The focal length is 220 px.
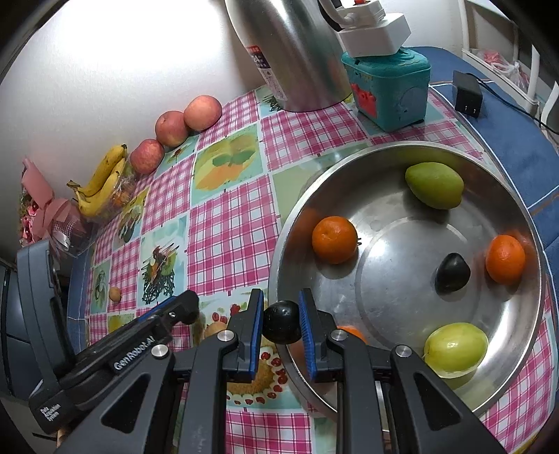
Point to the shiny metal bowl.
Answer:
(524, 223)

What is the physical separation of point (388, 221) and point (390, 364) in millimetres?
134

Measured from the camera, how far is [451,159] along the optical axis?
13.2 centimetres

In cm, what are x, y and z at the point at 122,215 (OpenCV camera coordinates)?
(-35.0, -5.5, 38.7)

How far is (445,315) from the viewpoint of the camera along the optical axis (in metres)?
0.122

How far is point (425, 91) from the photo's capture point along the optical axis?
144mm

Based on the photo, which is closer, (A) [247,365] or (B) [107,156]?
(A) [247,365]

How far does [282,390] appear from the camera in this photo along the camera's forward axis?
15.1cm

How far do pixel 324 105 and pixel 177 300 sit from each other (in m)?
0.295

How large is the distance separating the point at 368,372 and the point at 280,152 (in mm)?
243

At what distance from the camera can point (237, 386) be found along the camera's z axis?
16.6cm

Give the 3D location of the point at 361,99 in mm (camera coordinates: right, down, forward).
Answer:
(94, -161, 192)

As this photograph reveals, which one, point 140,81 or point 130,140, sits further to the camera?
point 130,140

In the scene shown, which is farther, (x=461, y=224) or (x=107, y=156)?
(x=107, y=156)

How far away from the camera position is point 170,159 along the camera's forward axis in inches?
14.77

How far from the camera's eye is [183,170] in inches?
12.71

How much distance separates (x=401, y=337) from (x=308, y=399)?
0.271ft

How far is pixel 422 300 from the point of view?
13.5 centimetres
